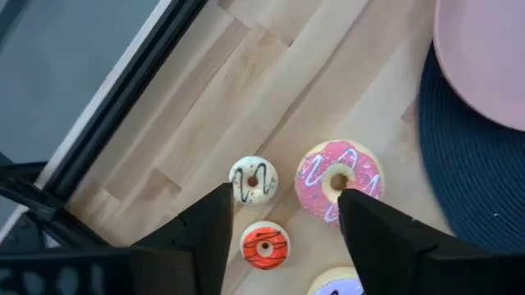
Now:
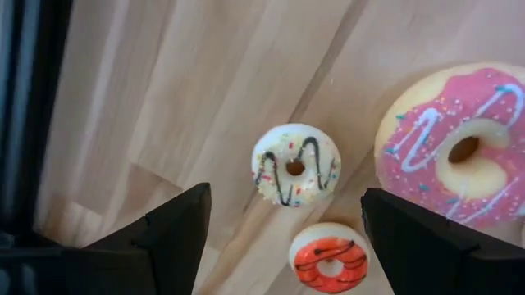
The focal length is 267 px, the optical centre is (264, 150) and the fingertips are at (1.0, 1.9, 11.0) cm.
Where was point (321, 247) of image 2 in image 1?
[260, 232]
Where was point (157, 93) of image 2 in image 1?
[183, 129]
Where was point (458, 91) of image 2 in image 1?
[331, 148]
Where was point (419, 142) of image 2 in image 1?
[313, 171]
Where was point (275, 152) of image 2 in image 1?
[243, 168]
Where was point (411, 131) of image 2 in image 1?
[310, 165]
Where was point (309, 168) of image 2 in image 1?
[260, 181]
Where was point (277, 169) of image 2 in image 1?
[242, 178]
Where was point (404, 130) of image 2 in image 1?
[307, 164]
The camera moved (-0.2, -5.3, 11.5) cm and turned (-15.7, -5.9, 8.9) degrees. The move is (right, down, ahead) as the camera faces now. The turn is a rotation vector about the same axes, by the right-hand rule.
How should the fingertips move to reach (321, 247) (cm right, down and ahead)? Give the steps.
In image 1: (260, 232)
Lens distortion: small
With the camera's turn undone = (260, 232) rotated by (15.7, 5.9, -8.9) degrees = (294, 154)
Parallax in y = 154 - 247 = -93 px
Pixels from centre = 154 - 150 = 4 px
Depth = (focal length · move down - pixels from centre · move ahead) / parallax = (267 · (-5.3) - 4 · 11.5) / (-93) = (-1415.1 - 46) / (-93) = -1461.1 / (-93) = 15.7 cm
Right of the camera = (x - centre x) · depth / focal length = (321 - 264) · 15.7 / 267 = 3.4 cm
Down from the camera = (y - centre y) · depth / focal length = (247 - 150) · 15.7 / 267 = 5.7 cm
From the fingertips = (right, down, depth) - fingertips = (3.4, 5.7, 15.7) - (1.0, 1.9, 11.0) = (2.4, 3.8, 4.7) cm
Between the fingers? no
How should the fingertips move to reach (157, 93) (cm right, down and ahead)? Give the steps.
In image 1: (183, 129)
Lens distortion: small
With the camera's turn undone = (183, 129) rotated by (15.7, 5.9, -8.9) degrees = (201, 65)
Parallax in x = 201 - 157 = 44 px
Pixels from centre = 201 - 264 = -63 px
Depth = (focal length · move right - pixels from centre · move ahead) / parallax = (267 · (-0.2) - (-63) · 11.5) / 44 = (-53.4 - (-724.5)) / 44 = 671.1 / 44 = 15.3 cm
Right of the camera = (x - centre x) · depth / focal length = (157 - 264) · 15.3 / 267 = -6.1 cm
Down from the camera = (y - centre y) · depth / focal length = (93 - 150) · 15.3 / 267 = -3.3 cm
From the fingertips = (right, down, depth) - fingertips = (-6.1, -3.3, 15.3) - (1.0, 1.9, 11.0) = (-7.1, -5.2, 4.3) cm
Between the fingers? no
